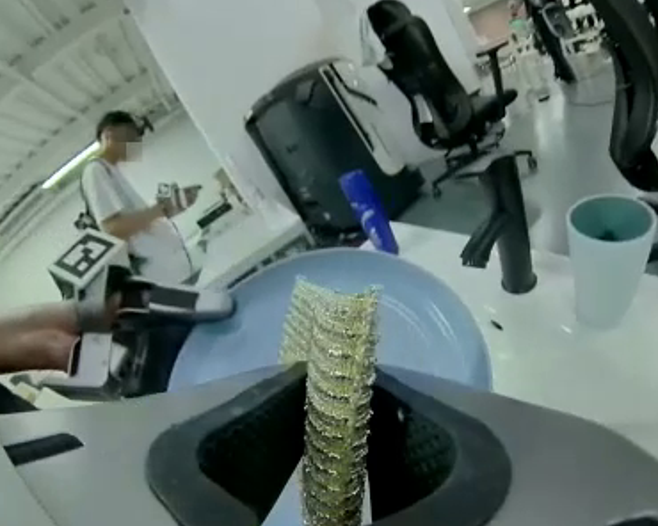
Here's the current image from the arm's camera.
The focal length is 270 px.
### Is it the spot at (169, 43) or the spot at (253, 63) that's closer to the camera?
the spot at (169, 43)

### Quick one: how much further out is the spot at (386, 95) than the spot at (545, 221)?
0.89m

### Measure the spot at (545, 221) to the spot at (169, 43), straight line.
2.38m

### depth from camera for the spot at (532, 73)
2.41m

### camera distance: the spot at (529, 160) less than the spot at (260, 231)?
no

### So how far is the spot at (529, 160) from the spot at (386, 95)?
1.20m

